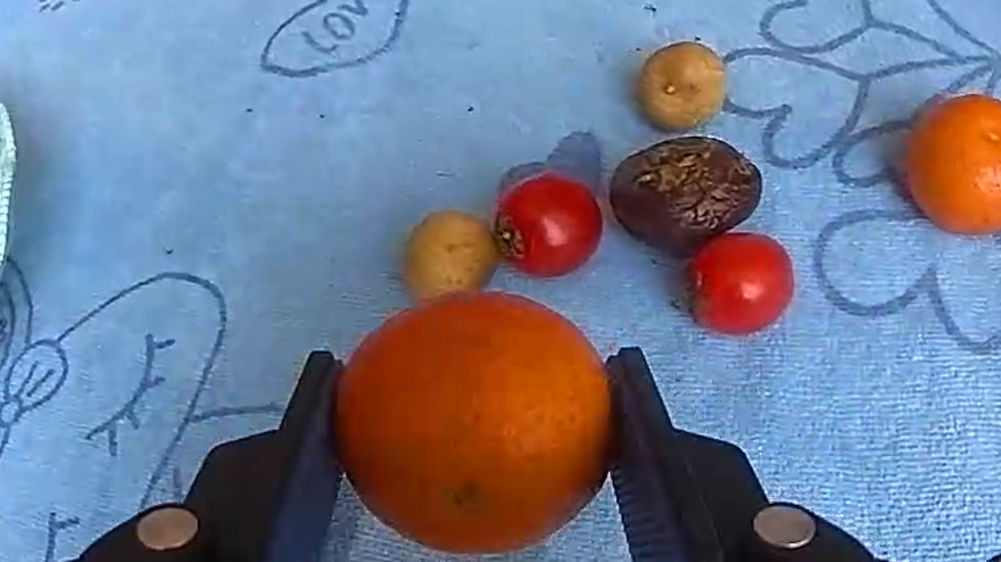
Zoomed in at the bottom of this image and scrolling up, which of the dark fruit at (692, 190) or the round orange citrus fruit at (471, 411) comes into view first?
the round orange citrus fruit
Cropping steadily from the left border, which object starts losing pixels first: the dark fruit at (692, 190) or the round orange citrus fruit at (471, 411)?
the round orange citrus fruit
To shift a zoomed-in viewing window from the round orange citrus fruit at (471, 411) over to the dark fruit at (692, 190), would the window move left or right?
right
